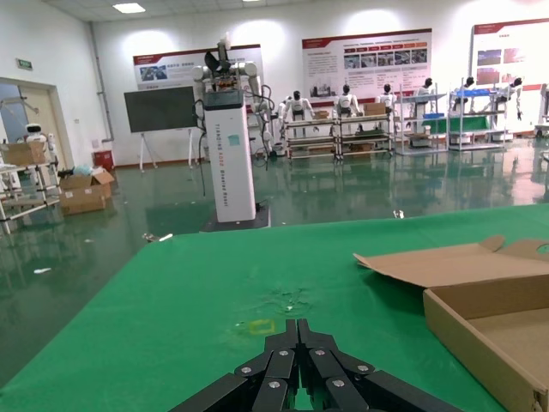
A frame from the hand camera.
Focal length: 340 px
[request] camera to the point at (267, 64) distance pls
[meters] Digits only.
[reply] 6.40
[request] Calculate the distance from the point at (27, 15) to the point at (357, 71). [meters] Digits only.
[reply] 5.60
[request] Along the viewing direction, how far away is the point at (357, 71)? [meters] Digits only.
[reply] 6.40
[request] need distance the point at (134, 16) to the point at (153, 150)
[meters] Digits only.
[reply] 2.51
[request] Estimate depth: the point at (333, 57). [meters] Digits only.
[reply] 6.36
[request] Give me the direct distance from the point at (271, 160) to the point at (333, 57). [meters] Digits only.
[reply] 2.40
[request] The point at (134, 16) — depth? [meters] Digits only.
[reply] 6.28
